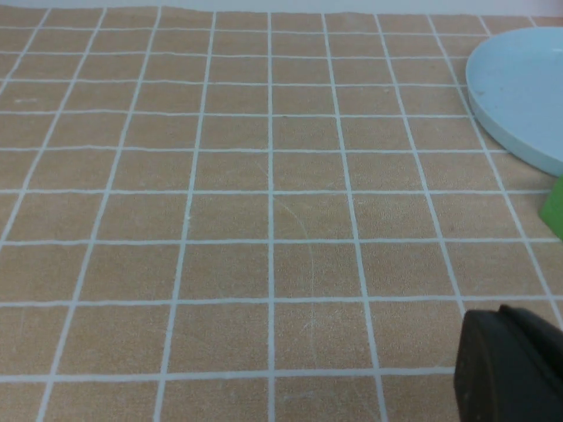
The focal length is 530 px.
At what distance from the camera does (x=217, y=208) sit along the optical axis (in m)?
0.312

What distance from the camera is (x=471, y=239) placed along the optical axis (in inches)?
11.81

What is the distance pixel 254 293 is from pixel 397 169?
134 millimetres

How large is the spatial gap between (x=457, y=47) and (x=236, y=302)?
322mm

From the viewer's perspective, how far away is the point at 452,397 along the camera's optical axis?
0.231m

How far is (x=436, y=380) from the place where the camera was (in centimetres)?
23.7

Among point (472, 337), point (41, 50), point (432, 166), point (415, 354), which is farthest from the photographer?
point (41, 50)

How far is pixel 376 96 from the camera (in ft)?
1.321

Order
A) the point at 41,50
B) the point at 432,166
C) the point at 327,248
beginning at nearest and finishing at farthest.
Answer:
the point at 327,248 < the point at 432,166 < the point at 41,50

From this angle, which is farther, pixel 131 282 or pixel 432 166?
pixel 432 166

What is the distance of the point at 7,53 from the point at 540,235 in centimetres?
40.9

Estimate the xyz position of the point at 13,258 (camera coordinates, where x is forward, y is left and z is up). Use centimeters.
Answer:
(28.2, 14.0, -2.5)

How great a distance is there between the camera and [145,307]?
0.261 meters

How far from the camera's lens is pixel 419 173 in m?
0.340

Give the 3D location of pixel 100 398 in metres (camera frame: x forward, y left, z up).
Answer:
(0.228, 0.077, -0.080)

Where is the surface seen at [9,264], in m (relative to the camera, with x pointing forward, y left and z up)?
(0.278, 0.141, -0.028)

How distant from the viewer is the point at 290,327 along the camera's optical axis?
25.4 cm

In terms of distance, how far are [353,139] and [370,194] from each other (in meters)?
0.056

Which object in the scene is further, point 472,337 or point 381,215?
point 381,215

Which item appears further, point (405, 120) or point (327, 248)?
point (405, 120)

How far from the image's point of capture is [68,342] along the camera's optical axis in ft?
0.809

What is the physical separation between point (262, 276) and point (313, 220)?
0.051 m

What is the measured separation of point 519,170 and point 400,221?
9.7 cm
